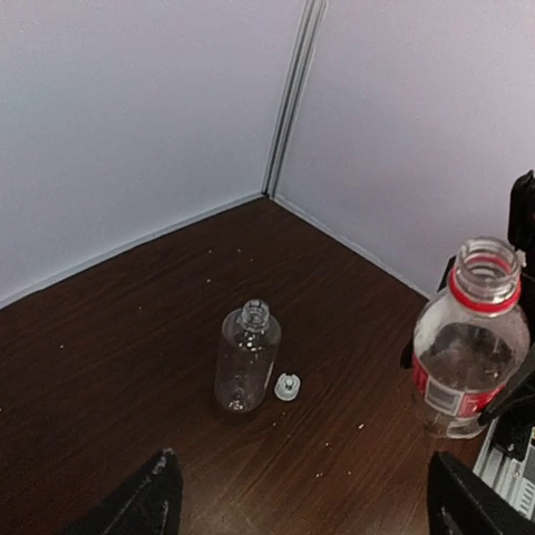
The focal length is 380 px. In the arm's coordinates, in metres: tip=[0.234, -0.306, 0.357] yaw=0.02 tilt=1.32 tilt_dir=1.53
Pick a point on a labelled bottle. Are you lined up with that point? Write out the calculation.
Labelled bottle: pixel (467, 354)
Going straight down, the gripper lands: below the picture
Offset right in the picture ≈ 0.075 m
Offset up in the picture ≈ 0.059 m
Picture right, in the arm's axes = (cos(yaw), sin(yaw)) = (cos(0.02), sin(0.02)) = (1.000, 0.020)
Picture up, in the arm's axes = (-sin(yaw), cos(yaw)) = (-0.020, 1.000)
Move = offset right × picture right + offset up × picture up = 0.075 × (1.000, 0.020) + 0.059 × (-0.020, 1.000) = (0.074, 0.060) m
Goal = tip + move = (0.234, -0.306) + (0.074, 0.060) = (0.308, -0.246) m
Length of the move = √(0.074² + 0.060²) = 0.095 m
Lined up (within 0.02 m)? 0.095 ≥ 0.02, so no
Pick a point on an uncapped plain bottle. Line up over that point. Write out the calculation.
Uncapped plain bottle: pixel (247, 357)
Going straight down, the gripper lands: below the picture
Offset right in the picture ≈ -0.013 m
Offset up in the picture ≈ 0.217 m
Picture right, in the arm's axes = (cos(yaw), sin(yaw)) = (cos(0.02), sin(0.02)) = (1.000, 0.020)
Picture up, in the arm's axes = (-sin(yaw), cos(yaw)) = (-0.020, 1.000)
Move = offset right × picture right + offset up × picture up = -0.013 × (1.000, 0.020) + 0.217 × (-0.020, 1.000) = (-0.017, 0.217) m
Goal = tip + move = (0.234, -0.306) + (-0.017, 0.217) = (0.217, -0.089) m
Length of the move = √((-0.017)² + 0.217²) = 0.218 m
Lined up before the move (within 0.02 m)? 0.218 ≥ 0.02, so no
